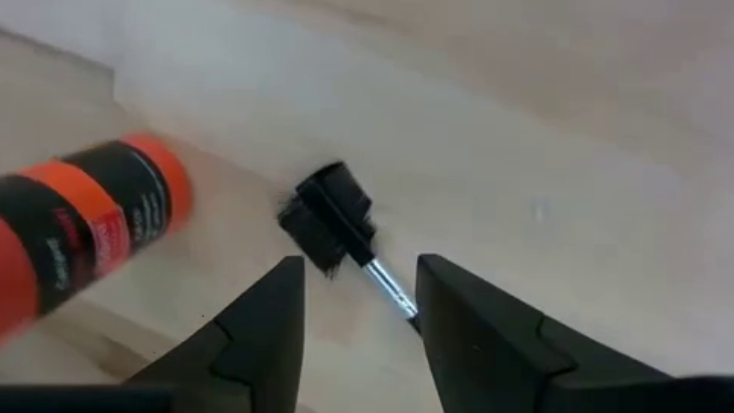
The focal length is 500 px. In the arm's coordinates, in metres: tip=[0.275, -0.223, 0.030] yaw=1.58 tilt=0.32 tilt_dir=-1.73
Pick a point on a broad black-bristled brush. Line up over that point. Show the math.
Broad black-bristled brush: at (323, 215)
Spot straight below the gripper: (400, 224)
Offset right in the picture ~ -0.022 m
Offset up in the picture ~ 0.002 m
Picture right, in the arm's axes = (cos(yaw), sin(yaw)) = (cos(1.58), sin(1.58)) = (-0.009, 1.000)
Picture up, in the arm's axes = (-sin(yaw), cos(yaw)) = (-1.000, -0.009)
Move = offset right * picture right + offset up * picture up = -0.022 * (-0.009, 1.000) + 0.002 * (-1.000, -0.009) = (-0.002, -0.022) m
Goal = tip + move = (0.275, -0.223) + (-0.002, -0.022) = (0.273, -0.245) m
Distance to move = sqrt((-0.002)**2 + (-0.022)**2) = 0.022 m
Already lined up (within 0.02 m)? 0.022 >= 0.02, so no
